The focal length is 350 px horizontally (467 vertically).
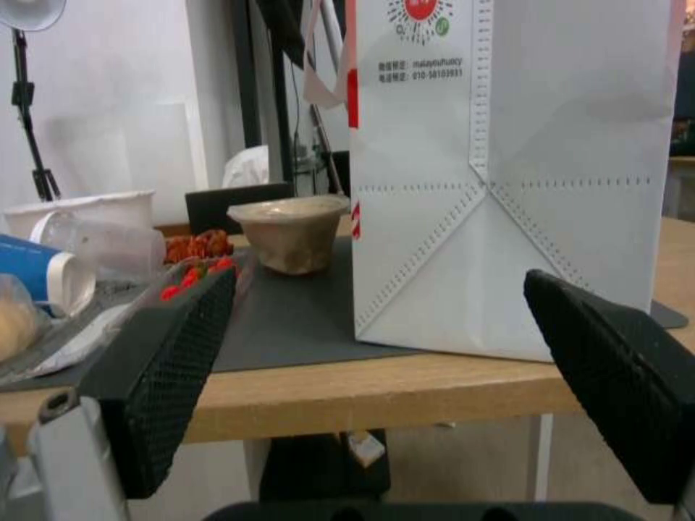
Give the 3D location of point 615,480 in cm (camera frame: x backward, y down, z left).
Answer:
(-108.0, 50.9, -82.7)

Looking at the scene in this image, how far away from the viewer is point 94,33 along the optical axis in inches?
30.48

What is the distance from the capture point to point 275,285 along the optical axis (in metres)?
0.414

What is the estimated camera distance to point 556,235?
0.209 meters

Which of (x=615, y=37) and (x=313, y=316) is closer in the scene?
(x=615, y=37)

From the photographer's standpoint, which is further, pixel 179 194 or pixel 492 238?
pixel 179 194

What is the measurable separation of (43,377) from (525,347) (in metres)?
0.359

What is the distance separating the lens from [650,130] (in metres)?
0.182

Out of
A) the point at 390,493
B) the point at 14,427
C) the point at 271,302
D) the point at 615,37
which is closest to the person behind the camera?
the point at 615,37

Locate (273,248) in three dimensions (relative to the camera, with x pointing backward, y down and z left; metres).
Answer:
(-0.415, -0.013, 0.090)

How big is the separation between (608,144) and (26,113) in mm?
985

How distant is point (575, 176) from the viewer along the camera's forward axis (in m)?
0.200

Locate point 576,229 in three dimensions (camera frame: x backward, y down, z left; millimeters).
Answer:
(-204, -15, -134)

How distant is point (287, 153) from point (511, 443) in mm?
1195

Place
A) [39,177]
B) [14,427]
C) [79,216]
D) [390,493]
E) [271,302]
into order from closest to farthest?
[14,427] < [271,302] < [79,216] < [39,177] < [390,493]

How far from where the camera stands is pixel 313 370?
0.243m

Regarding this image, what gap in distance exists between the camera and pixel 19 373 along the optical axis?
0.934 feet

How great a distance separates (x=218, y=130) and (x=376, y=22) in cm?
77.6

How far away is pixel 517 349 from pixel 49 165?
104.5cm

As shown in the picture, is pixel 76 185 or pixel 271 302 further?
pixel 76 185

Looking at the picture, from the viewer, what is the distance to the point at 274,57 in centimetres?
130.8

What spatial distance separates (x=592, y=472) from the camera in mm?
1115

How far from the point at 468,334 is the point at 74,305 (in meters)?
0.410
